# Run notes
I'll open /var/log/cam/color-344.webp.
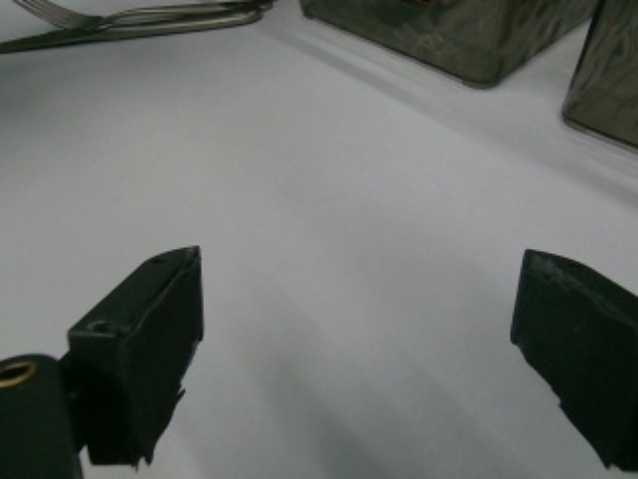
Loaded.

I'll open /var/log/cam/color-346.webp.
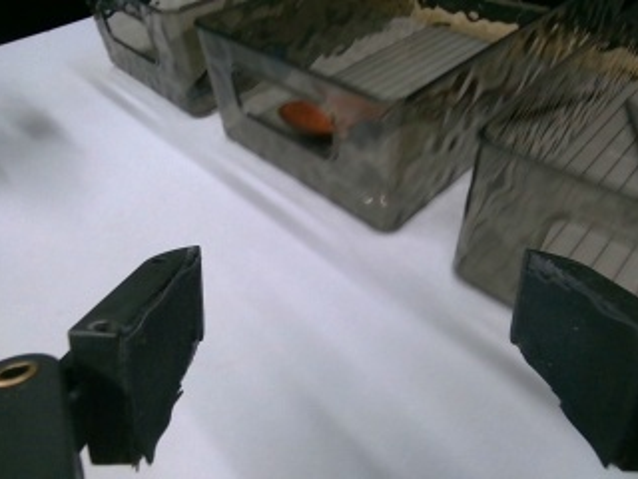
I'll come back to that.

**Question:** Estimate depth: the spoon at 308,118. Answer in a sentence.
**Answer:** The spoon at 308,118 sits 241 mm from the camera.

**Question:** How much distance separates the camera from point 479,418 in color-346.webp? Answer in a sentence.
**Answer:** The estimated depth of point 479,418 in color-346.webp from the camera is 158 mm.

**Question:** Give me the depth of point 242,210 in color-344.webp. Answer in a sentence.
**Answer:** The estimated depth of point 242,210 in color-344.webp from the camera is 181 mm.

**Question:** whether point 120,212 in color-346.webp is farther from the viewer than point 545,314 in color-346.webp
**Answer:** Yes.

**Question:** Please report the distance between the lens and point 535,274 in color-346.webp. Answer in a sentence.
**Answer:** The camera is separated from point 535,274 in color-346.webp by 88 mm.

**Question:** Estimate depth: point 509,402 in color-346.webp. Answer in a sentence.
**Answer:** From where the picture was taken, point 509,402 in color-346.webp is about 161 mm away.

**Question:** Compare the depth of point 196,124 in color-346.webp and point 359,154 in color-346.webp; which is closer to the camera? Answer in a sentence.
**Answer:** In the comparison between point 196,124 in color-346.webp and point 359,154 in color-346.webp, the closer to the camera is point 359,154 in color-346.webp.

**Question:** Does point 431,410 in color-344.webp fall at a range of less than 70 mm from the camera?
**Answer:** No.

